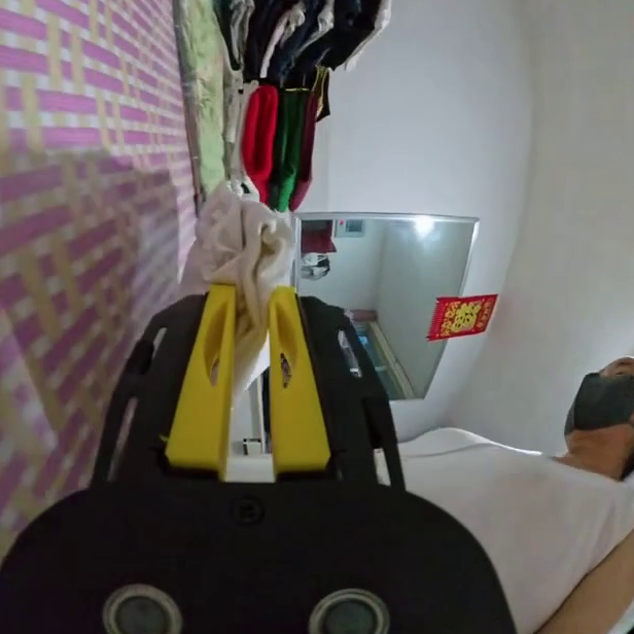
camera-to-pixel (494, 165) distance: 1.70 metres
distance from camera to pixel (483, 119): 1.54 metres
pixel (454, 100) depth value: 1.48 metres
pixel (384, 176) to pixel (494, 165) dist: 0.85 metres
